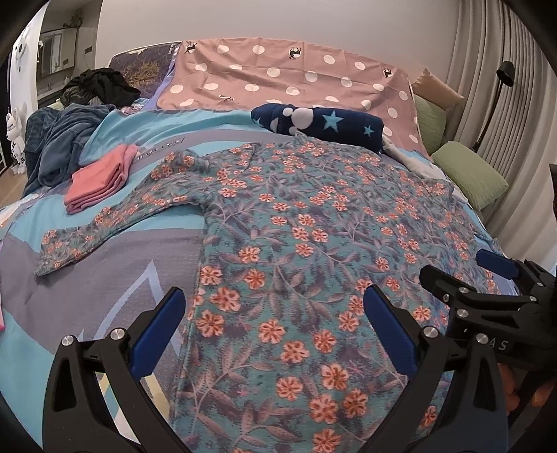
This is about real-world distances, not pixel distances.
> I'm wondering how far pixel (334, 135) is from pixel (414, 176). Answer in a sentence.
The segment joining pixel (414, 176) and pixel (334, 135) has a length of 22.0 centimetres.
> What's the distance from my viewpoint to pixel (415, 324)? Answer in a sentence.
In this image, the depth of pixel (415, 324) is roughly 6.8 centimetres.
> Which sits in front relative to the camera, pixel (363, 176) or pixel (334, 135)? Answer in a sentence.
Between pixel (363, 176) and pixel (334, 135), the one that comes first in depth is pixel (363, 176).
> Of the two, pixel (334, 277) and pixel (361, 191), which one is farther back? Answer in a sentence.
Of pixel (334, 277) and pixel (361, 191), the more distant from the viewpoint is pixel (361, 191).
> Compute the depth of pixel (414, 176) in camera coordinates. Answer in a sentence.
The estimated depth of pixel (414, 176) from the camera is 40.0 centimetres.
> What's the length of the vector from pixel (415, 324) to pixel (284, 196)? Answer in a sentence.
Taking depth into account, pixel (415, 324) and pixel (284, 196) are 22.0 centimetres apart.
